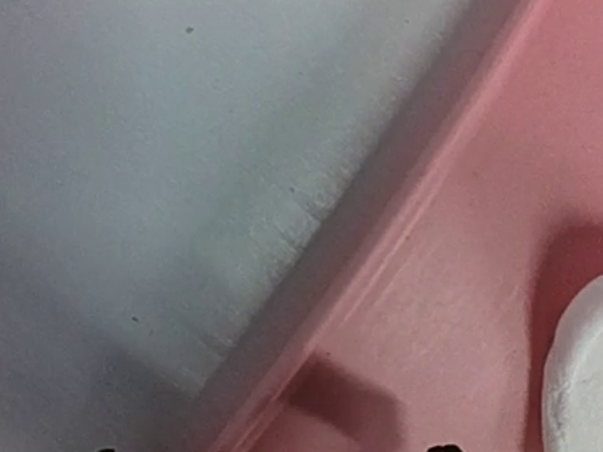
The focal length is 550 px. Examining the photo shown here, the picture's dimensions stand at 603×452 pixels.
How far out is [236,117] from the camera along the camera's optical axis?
0.336 feet

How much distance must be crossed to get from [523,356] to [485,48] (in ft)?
0.228

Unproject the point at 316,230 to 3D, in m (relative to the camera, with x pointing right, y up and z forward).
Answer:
(0.003, -0.001, 0.107)

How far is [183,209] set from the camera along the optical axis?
0.103 m

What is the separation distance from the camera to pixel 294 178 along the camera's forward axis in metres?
0.105

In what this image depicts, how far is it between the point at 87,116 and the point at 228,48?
0.030 m

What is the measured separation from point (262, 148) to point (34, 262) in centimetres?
5.1

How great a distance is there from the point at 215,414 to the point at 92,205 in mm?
49

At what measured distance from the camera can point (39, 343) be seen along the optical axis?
0.331 feet

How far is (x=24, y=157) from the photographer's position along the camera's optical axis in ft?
0.318

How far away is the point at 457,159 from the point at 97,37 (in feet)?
0.252

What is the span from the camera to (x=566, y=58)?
112 millimetres

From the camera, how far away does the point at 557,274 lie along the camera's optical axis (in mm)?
116

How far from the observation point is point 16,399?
10.1 centimetres

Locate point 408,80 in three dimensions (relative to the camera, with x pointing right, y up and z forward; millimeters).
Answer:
(22, 29, 107)

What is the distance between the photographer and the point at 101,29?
97 mm

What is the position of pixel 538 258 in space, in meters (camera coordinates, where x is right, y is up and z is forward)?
(0.053, -0.008, 0.115)
